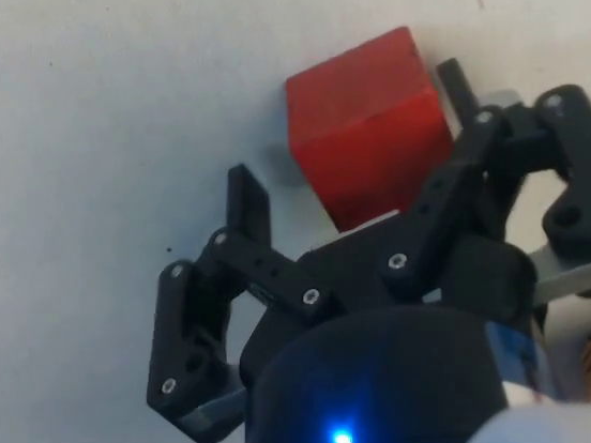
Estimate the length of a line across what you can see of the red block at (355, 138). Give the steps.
Real span ~ 4.6 cm
Edges: (298, 164), (439, 102)
Span in pixels = sqrt((439 - 298)**2 + (164 - 102)**2) = 154 px
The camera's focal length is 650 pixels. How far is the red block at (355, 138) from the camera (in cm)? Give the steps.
Distance from the camera = focal length * real span / span in pixels = 650 * 4.6 / 154 = 19.4 cm
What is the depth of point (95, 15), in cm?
23.7
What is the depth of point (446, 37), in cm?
24.2
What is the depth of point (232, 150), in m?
0.272
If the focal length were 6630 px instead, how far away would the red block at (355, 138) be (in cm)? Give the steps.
Distance from the camera = focal length * real span / span in pixels = 6630 * 4.6 / 154 = 198.0 cm
